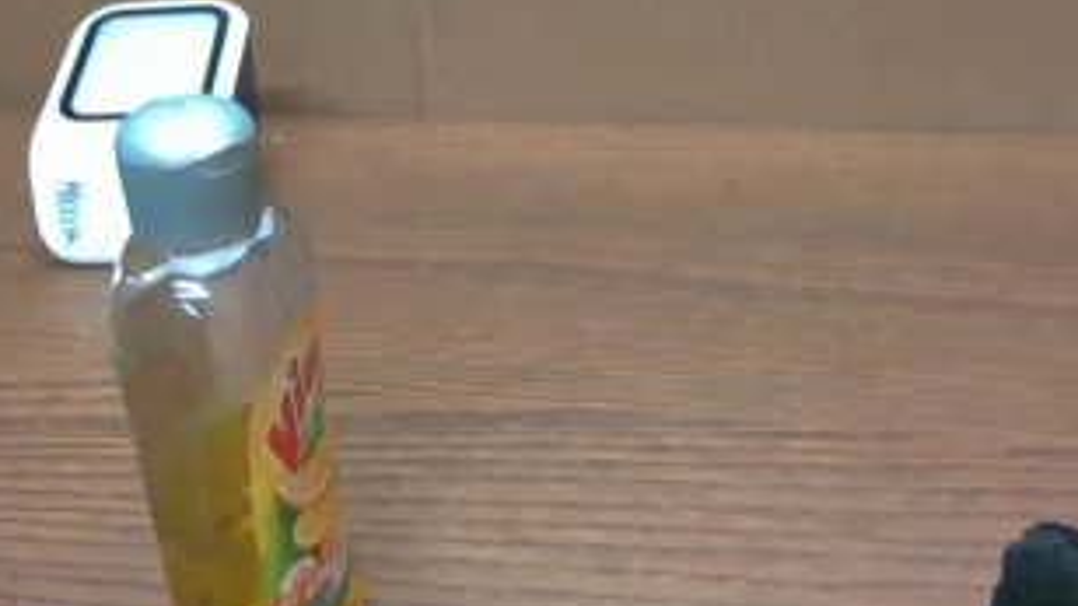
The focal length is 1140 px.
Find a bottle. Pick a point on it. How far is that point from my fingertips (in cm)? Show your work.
Where the fingertips would meet: pixel (452, 576), depth ~ 9.5 cm
Bottle: pixel (211, 310), depth ~ 24.9 cm
Ahead = object depth - fingertip depth = 24.9 - 9.5 = 15.4 cm
Right of the fingertips ~ -5.3 cm
Down from the fingertips ~ -0.2 cm
Straight-line distance = sqrt(ahead**2 + right**2 + down**2) = sqrt(15.4**2 + (-5.3)**2 + (-0.2)**2) = 16.3 cm
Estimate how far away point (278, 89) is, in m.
0.67
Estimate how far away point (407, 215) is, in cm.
54.9
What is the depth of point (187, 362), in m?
0.25
